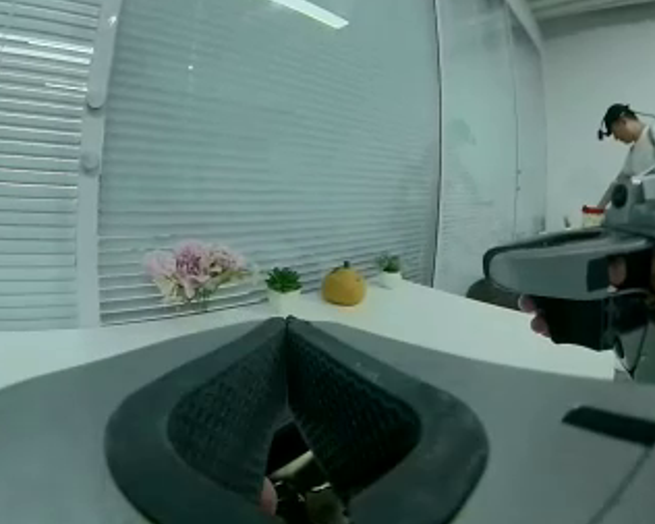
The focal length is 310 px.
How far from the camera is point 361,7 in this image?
2.241 feet

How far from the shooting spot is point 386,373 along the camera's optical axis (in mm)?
84

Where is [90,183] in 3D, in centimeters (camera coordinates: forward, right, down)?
(38.7, -36.3, -10.3)

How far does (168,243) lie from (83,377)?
10.43 inches

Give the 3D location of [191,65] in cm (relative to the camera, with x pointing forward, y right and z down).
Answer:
(44.6, -24.0, -34.6)

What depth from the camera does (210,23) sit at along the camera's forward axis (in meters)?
0.443

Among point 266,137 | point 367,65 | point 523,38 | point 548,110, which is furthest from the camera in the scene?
point 548,110

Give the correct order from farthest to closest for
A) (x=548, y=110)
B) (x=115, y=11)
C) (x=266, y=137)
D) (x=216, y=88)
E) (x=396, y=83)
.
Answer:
(x=548, y=110), (x=396, y=83), (x=266, y=137), (x=216, y=88), (x=115, y=11)

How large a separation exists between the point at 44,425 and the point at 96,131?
0.401m

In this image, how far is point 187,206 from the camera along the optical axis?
519mm

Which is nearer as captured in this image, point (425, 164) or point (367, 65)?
point (367, 65)

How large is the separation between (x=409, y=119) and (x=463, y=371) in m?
0.741

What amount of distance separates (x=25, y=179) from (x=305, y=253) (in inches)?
22.56

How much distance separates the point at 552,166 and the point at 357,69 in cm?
261.5

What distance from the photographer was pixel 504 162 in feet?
5.188

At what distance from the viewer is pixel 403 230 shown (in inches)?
38.77

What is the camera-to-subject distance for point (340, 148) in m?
0.736

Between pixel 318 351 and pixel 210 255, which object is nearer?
pixel 318 351

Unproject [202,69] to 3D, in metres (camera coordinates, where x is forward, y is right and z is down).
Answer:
(0.462, -0.225, -0.345)

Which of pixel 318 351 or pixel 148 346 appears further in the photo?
pixel 148 346

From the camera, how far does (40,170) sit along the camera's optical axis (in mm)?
336

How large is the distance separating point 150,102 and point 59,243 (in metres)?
0.280

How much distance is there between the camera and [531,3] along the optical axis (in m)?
2.002
